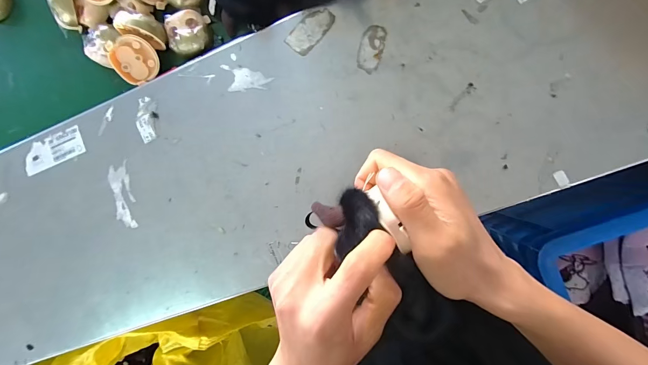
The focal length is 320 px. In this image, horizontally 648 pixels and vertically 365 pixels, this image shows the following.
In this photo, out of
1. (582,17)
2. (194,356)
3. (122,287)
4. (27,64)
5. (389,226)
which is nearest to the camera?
(389,226)

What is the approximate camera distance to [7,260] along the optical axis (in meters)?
0.37

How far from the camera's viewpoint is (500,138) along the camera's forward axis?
28.5cm

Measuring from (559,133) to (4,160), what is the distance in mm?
573

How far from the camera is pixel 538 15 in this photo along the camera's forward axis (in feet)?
0.92

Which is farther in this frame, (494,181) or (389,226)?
(494,181)

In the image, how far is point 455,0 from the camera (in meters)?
0.29

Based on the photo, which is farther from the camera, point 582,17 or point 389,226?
point 582,17

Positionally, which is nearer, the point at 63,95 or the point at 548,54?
the point at 548,54

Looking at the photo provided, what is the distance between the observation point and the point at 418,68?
295 mm

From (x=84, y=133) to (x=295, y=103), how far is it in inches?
9.43

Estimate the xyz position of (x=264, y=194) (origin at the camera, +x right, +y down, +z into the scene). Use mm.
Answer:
(-59, 12, 320)

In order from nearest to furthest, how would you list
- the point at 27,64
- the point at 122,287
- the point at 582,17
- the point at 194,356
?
1. the point at 582,17
2. the point at 122,287
3. the point at 27,64
4. the point at 194,356

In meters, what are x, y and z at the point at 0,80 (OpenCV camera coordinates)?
(-0.395, -0.125, 0.391)

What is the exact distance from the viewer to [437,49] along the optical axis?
29.1cm

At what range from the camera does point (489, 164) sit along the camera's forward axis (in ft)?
0.94

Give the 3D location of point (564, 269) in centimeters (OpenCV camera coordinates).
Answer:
(45.7, 16.5, 61.6)

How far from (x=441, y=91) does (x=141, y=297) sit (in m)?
0.37

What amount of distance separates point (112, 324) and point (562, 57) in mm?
510

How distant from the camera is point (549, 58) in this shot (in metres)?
0.28

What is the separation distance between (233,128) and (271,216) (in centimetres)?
9.7

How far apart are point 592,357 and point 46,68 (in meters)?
0.61

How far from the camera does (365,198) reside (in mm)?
226
